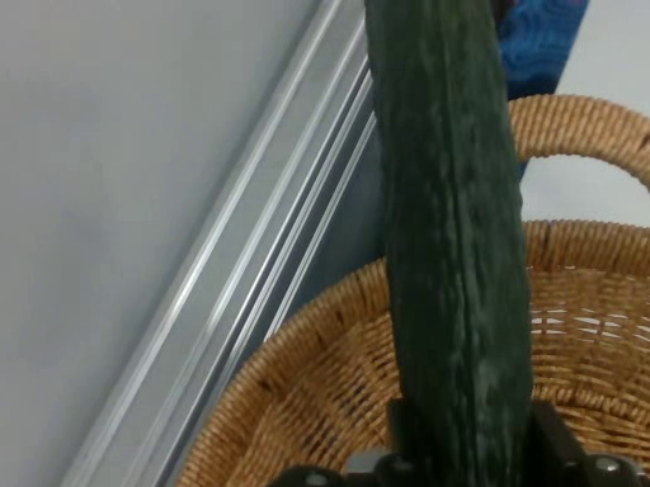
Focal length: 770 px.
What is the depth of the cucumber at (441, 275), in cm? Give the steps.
Physical size ≈ 2.8 cm
Edges: (388, 280), (526, 269)
Apparent size = √((526 - 388)² + (280 - 269)²) = 138 px
Distance = focal length · physical size / apparent size = 770 · 2.8 / 138 = 15.6 cm
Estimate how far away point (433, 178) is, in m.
0.147
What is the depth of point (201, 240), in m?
0.448
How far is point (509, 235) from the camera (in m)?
0.152
